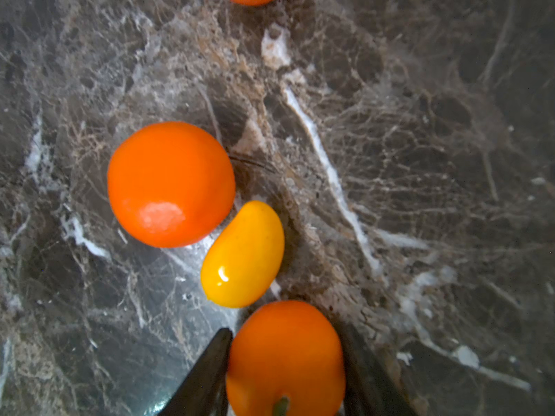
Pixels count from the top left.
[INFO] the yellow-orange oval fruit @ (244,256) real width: 1.0 inches
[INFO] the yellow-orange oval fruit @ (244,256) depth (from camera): 3.2 inches
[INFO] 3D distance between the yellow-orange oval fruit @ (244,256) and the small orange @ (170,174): 1.4 inches
